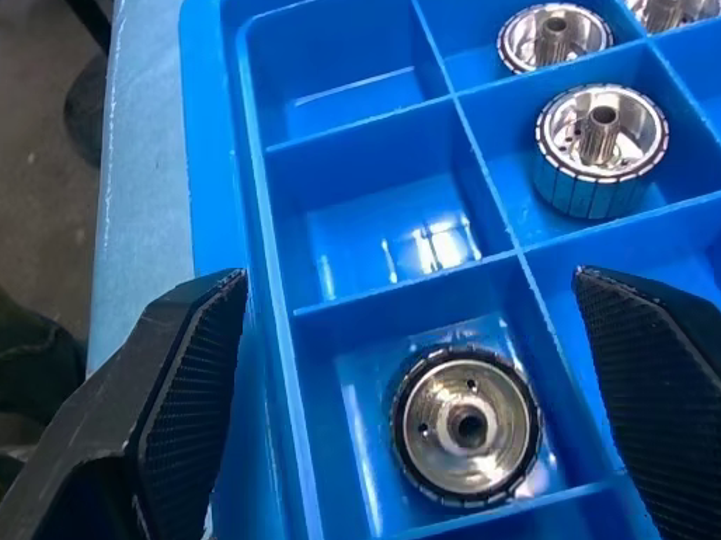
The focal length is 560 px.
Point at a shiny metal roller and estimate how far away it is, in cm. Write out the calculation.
Pixel: (546, 34)
Opposite edges: (498, 47), (603, 19)
Span in the image = √((603 - 498)² + (47 - 19)²) = 109 px
Real span ≈ 3.1 cm
Distance from the camera = focal length × real span / span in the image = 560 × 3.1 / 109 = 15.9 cm
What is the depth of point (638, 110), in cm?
15.2
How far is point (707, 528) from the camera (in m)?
0.066
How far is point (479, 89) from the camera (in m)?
0.153
